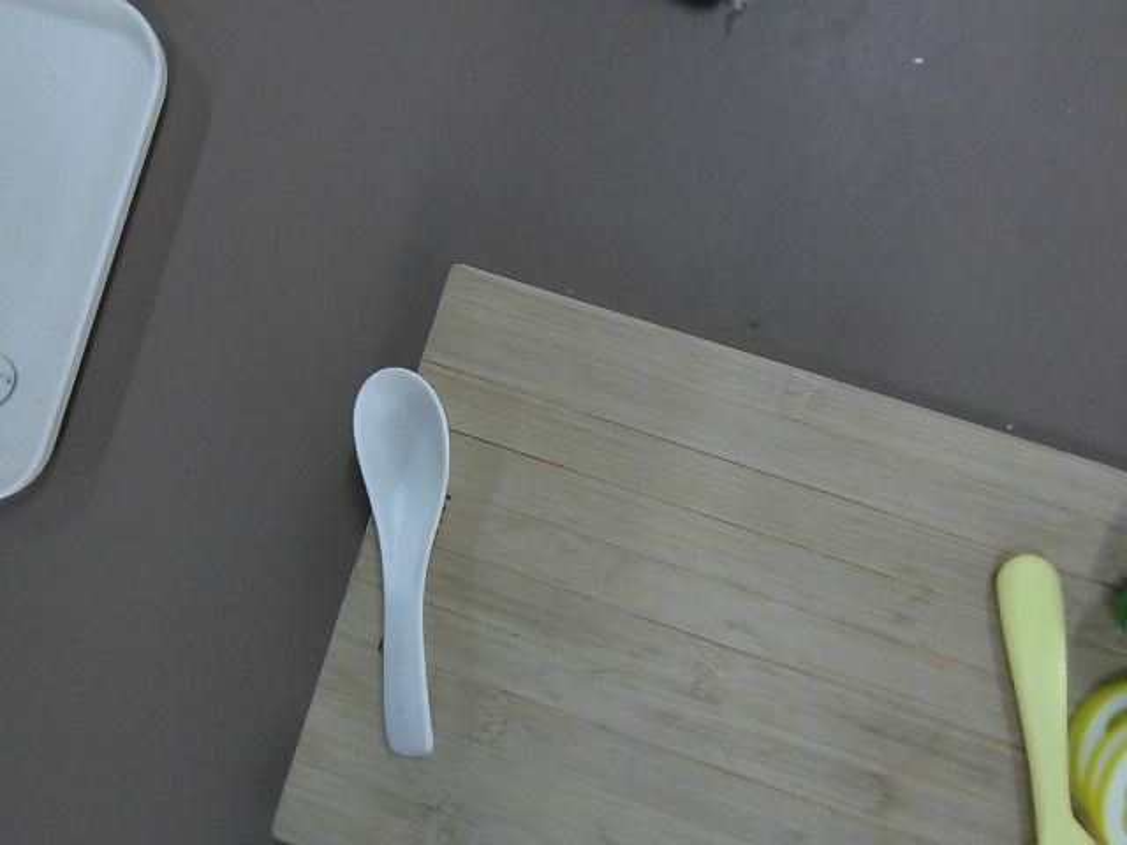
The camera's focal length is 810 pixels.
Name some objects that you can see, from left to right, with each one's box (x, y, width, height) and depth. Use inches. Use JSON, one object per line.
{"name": "white tray", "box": [0, 0, 166, 498], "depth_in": 13.6}
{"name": "wooden cutting board", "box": [275, 268, 852, 577], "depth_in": 12.2}
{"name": "white spoon", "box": [354, 368, 95, 389], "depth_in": 12.0}
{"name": "yellow plastic utensil", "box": [997, 555, 98, 290], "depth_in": 11.5}
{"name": "lemon slice", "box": [1069, 681, 58, 122], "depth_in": 11.4}

